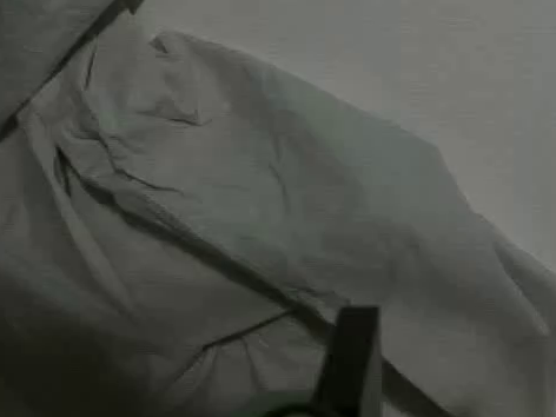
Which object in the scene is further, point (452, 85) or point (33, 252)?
point (33, 252)

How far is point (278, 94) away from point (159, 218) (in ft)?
0.35

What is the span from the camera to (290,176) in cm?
50.8

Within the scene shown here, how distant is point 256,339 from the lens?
555 mm

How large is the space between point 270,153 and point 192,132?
4.9cm

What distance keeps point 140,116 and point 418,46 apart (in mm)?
169

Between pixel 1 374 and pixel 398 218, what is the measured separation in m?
0.31

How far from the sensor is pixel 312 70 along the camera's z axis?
506mm

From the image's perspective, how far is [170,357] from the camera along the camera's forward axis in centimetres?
51.4

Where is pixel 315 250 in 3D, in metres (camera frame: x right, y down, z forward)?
(0.022, 0.025, 0.515)

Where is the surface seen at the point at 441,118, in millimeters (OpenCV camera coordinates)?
(92, -51, 483)

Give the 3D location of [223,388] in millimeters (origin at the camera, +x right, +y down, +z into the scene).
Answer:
(-35, 118, 579)

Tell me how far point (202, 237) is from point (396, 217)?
4.50 inches

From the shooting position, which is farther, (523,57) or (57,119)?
(57,119)

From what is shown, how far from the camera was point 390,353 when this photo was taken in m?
0.51

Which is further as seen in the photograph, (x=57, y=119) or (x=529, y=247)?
(x=57, y=119)

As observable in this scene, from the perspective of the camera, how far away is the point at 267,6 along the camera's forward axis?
0.51 meters

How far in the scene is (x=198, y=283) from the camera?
0.54 m

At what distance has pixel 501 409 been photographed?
1.638ft

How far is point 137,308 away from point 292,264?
91 mm

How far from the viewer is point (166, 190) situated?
1.737 ft
